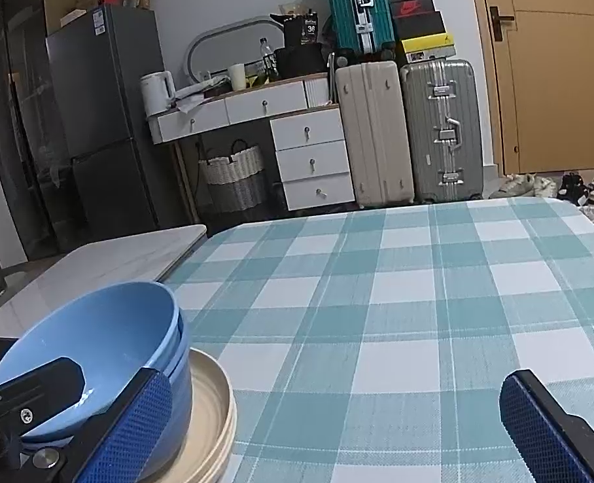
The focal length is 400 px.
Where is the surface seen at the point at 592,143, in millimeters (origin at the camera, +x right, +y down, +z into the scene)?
(1853, -662, 1996)

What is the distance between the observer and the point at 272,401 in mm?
334

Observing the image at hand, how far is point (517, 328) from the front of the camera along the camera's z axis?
0.341m

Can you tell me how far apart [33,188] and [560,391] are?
2962 mm

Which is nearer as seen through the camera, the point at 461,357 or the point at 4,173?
the point at 461,357

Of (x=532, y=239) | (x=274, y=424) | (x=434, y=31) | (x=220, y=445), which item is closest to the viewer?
(x=220, y=445)

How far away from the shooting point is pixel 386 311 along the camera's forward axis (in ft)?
1.395

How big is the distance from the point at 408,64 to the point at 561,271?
1595 mm

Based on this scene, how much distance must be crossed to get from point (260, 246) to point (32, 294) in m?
0.800

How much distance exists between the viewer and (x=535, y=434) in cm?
7.3

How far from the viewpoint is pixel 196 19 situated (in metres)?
2.160

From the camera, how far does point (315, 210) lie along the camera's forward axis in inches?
80.61

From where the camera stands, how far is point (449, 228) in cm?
59.7

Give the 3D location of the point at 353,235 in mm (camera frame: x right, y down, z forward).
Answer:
(91, -10, 646)

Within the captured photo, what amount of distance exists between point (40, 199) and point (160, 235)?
5.930 feet

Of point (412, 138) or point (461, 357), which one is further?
point (412, 138)

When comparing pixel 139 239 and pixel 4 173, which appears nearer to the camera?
pixel 139 239

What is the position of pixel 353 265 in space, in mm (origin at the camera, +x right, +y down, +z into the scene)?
(78, 33, 549)

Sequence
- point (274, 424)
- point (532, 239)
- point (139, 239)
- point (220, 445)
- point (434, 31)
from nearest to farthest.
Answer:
point (220, 445) → point (274, 424) → point (532, 239) → point (139, 239) → point (434, 31)

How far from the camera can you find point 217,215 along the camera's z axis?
2181 millimetres

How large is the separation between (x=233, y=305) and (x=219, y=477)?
26.9cm

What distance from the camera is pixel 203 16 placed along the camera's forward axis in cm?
214.8

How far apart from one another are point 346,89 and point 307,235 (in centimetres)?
128.8
